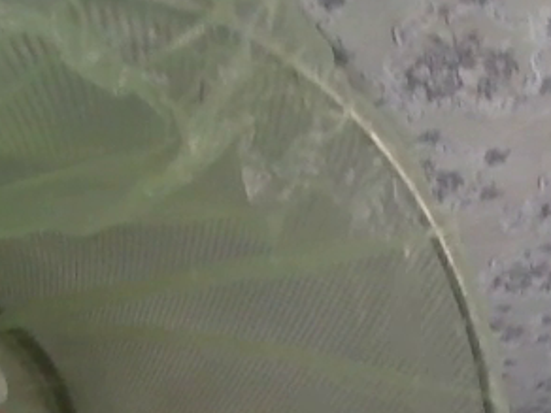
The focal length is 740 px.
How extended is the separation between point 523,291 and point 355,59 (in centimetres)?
21.9

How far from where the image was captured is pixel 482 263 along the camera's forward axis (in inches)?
16.78

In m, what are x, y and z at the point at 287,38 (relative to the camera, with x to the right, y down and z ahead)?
(0.004, -0.051, 0.232)

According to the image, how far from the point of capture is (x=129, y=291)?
0.365m

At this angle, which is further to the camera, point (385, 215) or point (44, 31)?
point (385, 215)

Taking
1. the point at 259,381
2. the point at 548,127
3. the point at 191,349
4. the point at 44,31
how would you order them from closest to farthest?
1. the point at 44,31
2. the point at 548,127
3. the point at 259,381
4. the point at 191,349

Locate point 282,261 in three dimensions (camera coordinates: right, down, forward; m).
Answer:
(0.004, 0.023, 0.308)

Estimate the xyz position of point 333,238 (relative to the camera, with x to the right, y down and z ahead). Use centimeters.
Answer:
(2.3, 1.2, 28.6)

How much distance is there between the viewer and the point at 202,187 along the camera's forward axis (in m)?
0.278

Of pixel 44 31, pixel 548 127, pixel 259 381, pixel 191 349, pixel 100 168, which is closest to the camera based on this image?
pixel 44 31

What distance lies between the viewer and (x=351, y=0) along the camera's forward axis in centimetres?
28.0

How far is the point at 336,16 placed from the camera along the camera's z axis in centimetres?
28.9

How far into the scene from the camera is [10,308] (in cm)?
42.3

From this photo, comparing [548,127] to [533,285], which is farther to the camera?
[533,285]

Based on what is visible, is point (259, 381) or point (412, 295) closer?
point (412, 295)

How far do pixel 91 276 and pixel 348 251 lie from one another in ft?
0.455

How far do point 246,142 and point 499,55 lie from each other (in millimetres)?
110

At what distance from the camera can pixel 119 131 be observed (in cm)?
24.6

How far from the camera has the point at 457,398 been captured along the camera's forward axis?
0.275 meters

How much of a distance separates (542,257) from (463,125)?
12.7 centimetres

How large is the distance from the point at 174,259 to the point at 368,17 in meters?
0.133

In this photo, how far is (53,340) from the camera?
1.423ft

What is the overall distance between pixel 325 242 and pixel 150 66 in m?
0.103
